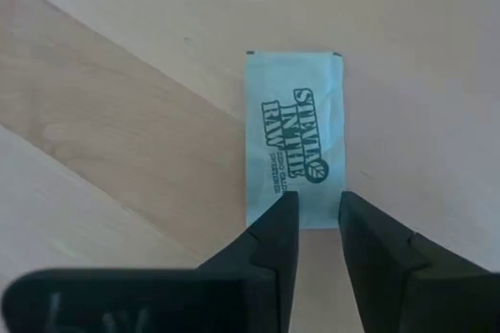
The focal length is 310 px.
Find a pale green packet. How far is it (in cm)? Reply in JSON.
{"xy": [292, 80], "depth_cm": 10.7}
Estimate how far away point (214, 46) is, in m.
0.110
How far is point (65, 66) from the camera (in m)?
0.113
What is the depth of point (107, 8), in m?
0.114
